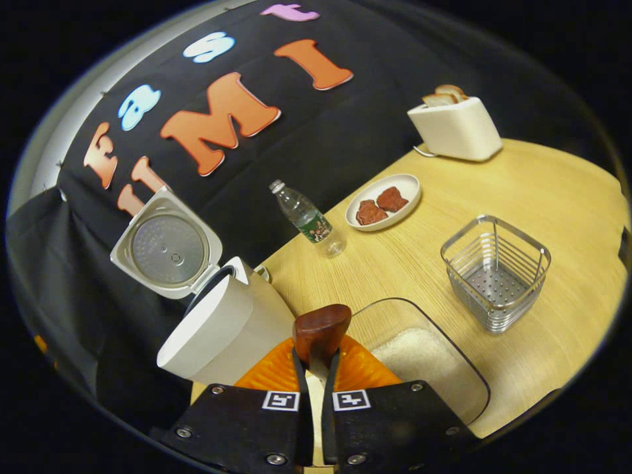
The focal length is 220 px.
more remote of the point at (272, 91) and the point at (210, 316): point at (272, 91)
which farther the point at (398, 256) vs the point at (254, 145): point at (254, 145)
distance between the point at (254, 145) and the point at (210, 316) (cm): 62.4
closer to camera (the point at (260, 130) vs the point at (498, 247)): point at (498, 247)
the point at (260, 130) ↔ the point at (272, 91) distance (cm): 17.3
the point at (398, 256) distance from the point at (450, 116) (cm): 34.4
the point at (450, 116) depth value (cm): 29.5
